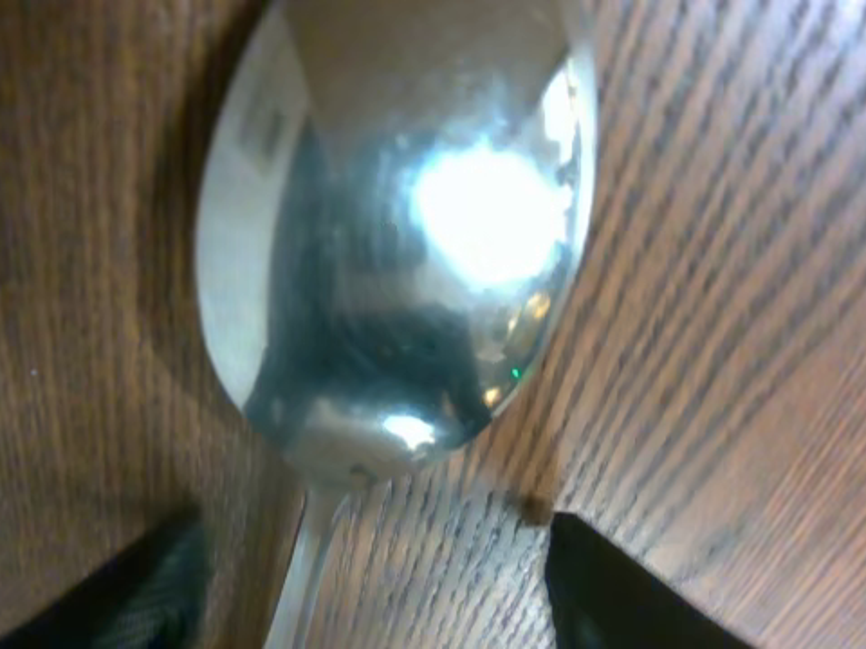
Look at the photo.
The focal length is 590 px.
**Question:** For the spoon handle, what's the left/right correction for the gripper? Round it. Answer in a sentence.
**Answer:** Lining my fingers up with the spoon handle takes a sideways move of 0.01 m left.

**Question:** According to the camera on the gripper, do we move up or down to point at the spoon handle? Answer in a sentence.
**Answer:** In the gripper's camera frame, the direction toward the spoon handle is down.

